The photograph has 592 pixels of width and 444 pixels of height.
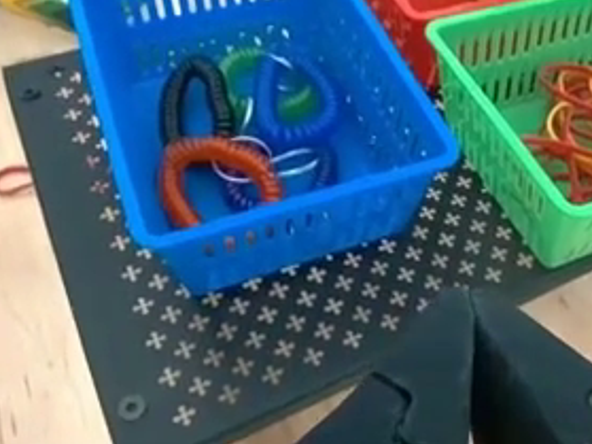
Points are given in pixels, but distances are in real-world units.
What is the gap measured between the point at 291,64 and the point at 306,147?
4.8cm

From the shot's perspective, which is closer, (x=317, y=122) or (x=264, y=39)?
(x=317, y=122)

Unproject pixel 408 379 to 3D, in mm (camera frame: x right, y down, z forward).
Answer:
(12, 17, 73)

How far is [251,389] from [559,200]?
4.96 inches

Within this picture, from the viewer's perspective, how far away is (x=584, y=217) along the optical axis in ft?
0.734

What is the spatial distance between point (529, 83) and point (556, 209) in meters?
0.112

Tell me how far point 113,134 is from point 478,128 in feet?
0.454

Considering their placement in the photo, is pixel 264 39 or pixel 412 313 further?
pixel 264 39

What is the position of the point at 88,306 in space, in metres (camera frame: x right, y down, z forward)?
(-0.075, 0.031, 0.274)

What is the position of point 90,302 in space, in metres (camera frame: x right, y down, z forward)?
(-0.075, 0.030, 0.275)

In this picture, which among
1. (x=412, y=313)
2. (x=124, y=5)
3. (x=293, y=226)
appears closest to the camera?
(x=293, y=226)

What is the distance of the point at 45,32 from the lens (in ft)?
1.914

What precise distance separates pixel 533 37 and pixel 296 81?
0.368 ft

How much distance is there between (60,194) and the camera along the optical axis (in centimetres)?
30.8

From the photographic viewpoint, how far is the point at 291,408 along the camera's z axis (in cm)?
24.9

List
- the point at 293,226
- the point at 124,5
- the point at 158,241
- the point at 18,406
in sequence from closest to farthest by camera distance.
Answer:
the point at 158,241
the point at 293,226
the point at 124,5
the point at 18,406

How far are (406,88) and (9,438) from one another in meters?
0.279

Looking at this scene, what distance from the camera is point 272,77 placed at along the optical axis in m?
0.314

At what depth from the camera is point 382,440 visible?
6.1 centimetres

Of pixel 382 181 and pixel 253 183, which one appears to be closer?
pixel 382 181

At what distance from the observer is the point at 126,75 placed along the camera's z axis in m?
0.329

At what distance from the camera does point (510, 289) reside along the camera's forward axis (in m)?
0.268

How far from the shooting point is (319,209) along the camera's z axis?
233 mm
